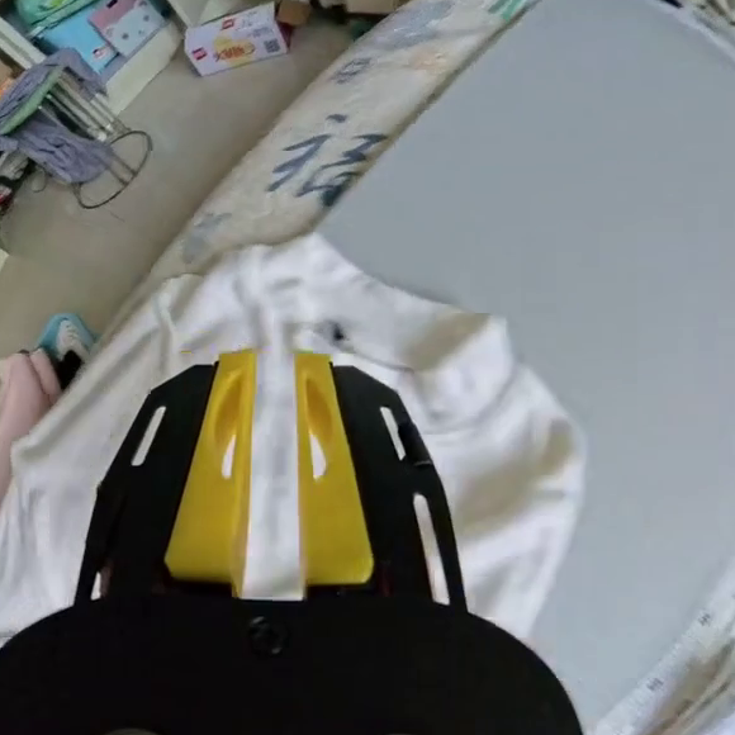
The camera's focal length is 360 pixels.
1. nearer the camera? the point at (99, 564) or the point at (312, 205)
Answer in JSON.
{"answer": "point at (99, 564)"}
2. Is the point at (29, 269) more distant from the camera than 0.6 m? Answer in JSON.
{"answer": true}
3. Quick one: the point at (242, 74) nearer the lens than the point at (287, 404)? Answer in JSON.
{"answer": false}
